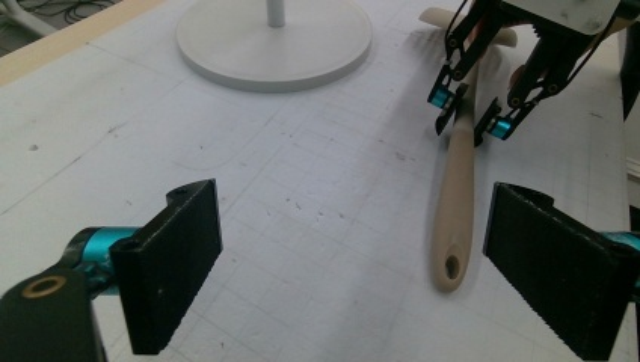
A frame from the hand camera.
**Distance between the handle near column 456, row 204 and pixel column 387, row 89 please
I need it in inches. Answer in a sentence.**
The estimated distance from pixel column 387, row 89 to the handle near column 456, row 204 is 5.6 in.

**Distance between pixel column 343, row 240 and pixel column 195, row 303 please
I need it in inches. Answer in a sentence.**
The estimated distance from pixel column 195, row 303 to pixel column 343, row 240 is 3.8 in.

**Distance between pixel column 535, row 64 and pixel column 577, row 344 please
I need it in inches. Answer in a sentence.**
The estimated distance from pixel column 577, row 344 to pixel column 535, row 64 is 8.2 in.

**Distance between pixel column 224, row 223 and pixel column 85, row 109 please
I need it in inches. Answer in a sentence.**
The estimated distance from pixel column 85, row 109 to pixel column 224, row 223 is 7.0 in.

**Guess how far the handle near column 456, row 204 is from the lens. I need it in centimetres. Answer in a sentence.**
The handle near column 456, row 204 has a depth from the camera of 21.4 cm.

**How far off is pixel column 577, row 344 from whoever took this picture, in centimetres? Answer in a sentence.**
The distance between the lens and pixel column 577, row 344 is 6.6 cm.

